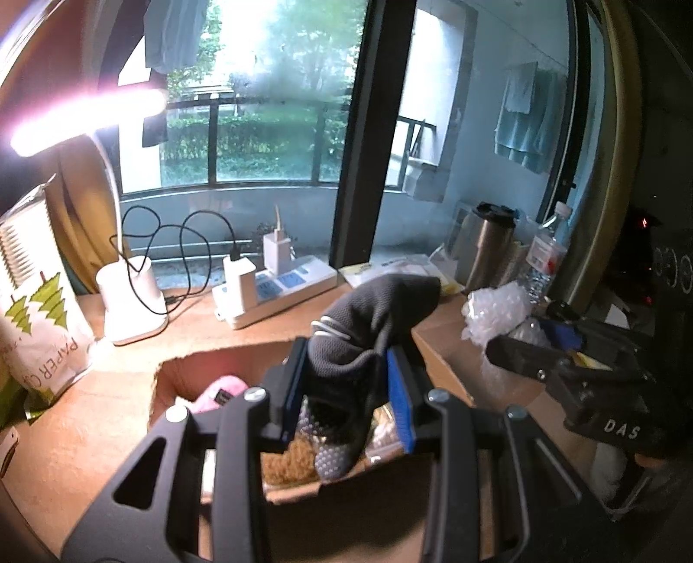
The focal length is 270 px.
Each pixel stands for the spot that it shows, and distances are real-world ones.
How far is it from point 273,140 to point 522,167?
1.734m

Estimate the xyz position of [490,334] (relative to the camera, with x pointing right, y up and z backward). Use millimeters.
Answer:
(89, -33, -140)

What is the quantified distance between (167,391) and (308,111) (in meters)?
0.474

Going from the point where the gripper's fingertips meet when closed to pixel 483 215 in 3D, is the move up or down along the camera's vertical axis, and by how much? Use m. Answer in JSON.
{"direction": "up", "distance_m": 0.143}

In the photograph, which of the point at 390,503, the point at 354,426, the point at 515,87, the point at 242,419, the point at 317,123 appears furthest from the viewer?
the point at 515,87

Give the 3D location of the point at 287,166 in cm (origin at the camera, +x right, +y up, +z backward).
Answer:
(-10.6, 21.3, -46.1)

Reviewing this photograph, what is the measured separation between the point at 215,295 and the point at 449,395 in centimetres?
34.2

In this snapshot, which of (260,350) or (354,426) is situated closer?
(354,426)

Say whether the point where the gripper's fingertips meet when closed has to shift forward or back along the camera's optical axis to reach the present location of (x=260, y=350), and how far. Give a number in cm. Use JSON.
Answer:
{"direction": "forward", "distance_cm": 9.8}

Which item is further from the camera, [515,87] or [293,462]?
[515,87]

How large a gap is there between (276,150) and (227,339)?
33.7 centimetres

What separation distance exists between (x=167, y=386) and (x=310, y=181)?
0.435 metres

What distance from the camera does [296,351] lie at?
0.103 metres

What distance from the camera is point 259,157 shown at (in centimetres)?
42.9

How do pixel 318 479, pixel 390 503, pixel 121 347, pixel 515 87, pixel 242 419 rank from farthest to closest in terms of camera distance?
pixel 515 87
pixel 121 347
pixel 390 503
pixel 318 479
pixel 242 419

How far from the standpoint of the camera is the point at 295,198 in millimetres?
507

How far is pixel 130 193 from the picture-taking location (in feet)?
1.066

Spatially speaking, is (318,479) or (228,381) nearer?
(318,479)

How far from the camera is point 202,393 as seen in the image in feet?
0.722

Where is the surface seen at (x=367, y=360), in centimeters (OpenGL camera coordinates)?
(1.0, -3.3, -10.6)

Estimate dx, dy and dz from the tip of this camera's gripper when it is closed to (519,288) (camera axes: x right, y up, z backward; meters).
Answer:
(0.115, 0.029, -0.016)

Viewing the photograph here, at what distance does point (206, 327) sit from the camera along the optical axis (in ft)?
1.047

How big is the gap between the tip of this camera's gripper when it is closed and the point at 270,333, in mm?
228

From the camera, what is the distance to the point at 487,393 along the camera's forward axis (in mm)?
282

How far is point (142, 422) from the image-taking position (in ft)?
0.606

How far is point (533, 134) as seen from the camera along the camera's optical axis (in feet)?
3.819

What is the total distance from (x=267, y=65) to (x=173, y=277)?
0.396m
